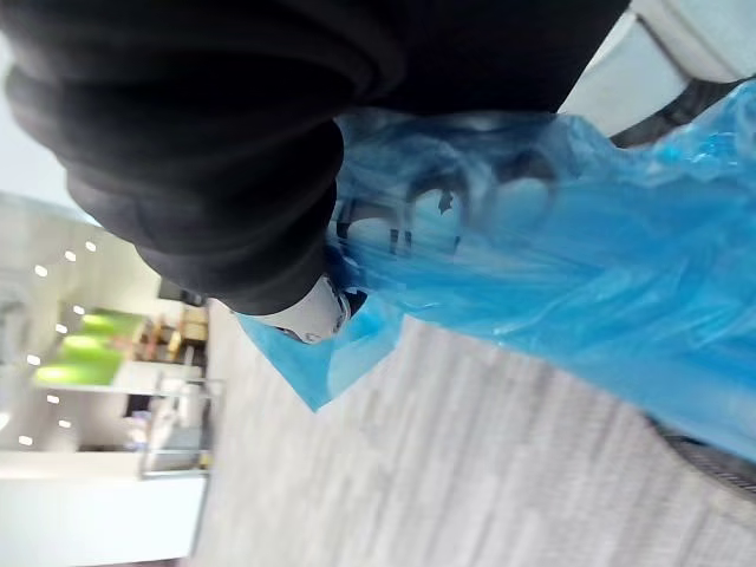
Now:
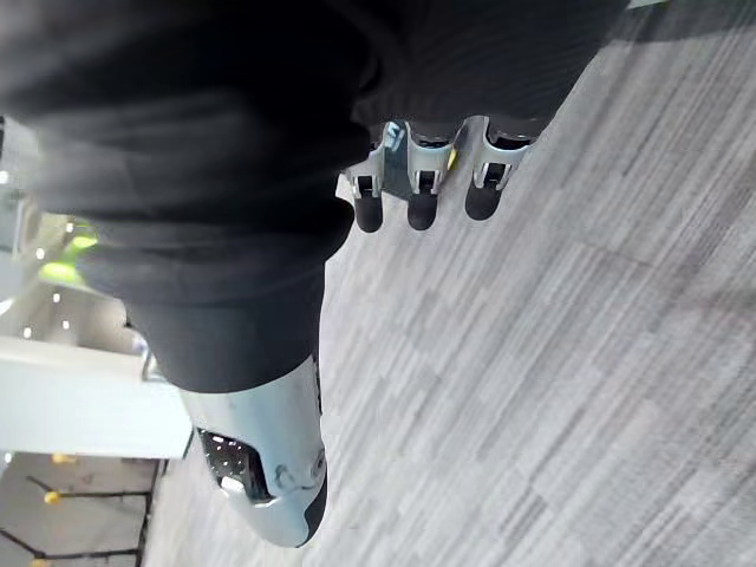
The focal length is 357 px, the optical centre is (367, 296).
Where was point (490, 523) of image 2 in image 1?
out of view
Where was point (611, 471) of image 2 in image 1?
out of view
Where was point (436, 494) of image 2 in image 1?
out of view
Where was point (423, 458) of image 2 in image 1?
out of view
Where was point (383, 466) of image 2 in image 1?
out of view
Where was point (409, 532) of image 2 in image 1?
out of view
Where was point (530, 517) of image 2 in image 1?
out of view
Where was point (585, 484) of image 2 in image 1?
out of view
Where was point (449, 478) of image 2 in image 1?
out of view
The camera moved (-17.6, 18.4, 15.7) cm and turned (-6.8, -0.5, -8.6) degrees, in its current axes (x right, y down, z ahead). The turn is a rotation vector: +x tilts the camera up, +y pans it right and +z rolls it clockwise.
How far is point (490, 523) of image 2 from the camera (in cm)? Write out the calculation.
In image 1: out of view, so can't triangulate
Depth ≈ 72.4 cm
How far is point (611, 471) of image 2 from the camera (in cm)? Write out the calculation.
In image 1: out of view, so can't triangulate
Depth ≈ 57.0 cm
